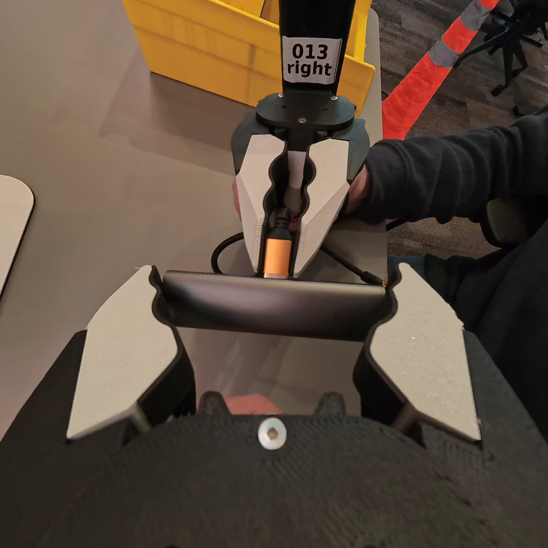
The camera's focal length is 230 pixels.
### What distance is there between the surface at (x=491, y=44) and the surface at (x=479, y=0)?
145.4 cm

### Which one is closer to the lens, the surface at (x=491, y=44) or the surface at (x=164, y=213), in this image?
the surface at (x=164, y=213)

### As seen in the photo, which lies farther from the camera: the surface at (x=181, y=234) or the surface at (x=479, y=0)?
the surface at (x=479, y=0)

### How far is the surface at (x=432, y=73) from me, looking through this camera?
98.6 cm

